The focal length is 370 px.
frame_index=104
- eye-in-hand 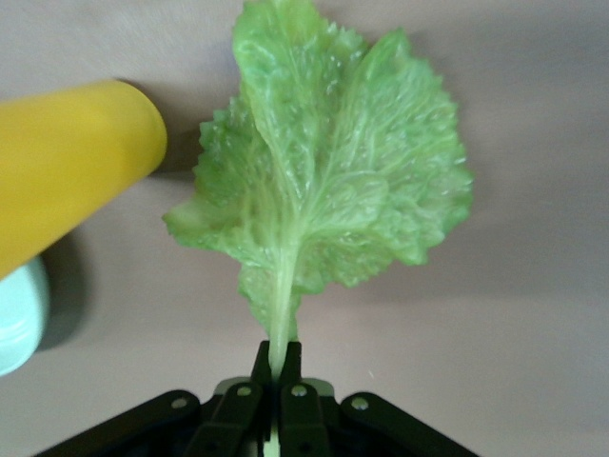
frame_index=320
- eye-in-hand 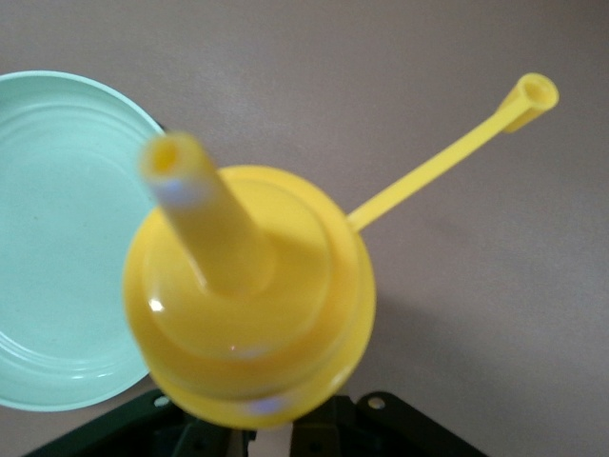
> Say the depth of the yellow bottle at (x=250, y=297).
7.3 centimetres
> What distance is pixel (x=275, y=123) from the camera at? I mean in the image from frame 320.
22.8 centimetres
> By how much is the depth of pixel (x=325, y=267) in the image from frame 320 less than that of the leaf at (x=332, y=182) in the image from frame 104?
5.5 centimetres
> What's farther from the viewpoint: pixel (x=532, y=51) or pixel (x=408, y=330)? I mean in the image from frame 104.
pixel (x=408, y=330)
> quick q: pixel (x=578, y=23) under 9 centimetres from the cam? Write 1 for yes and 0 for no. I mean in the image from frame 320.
0
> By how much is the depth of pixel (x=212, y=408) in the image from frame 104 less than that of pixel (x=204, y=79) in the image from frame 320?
11.8 centimetres
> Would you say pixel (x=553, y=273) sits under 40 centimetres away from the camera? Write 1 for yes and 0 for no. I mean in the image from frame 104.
1
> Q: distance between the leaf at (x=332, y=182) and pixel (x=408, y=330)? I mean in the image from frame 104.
12.8 centimetres
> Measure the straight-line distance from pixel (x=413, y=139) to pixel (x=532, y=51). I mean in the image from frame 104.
6.2 centimetres
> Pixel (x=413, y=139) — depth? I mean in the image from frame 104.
13.8 centimetres
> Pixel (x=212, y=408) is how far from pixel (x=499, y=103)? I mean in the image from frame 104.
16.1 centimetres
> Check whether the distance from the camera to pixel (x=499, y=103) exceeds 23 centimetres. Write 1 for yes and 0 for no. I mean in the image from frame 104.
0
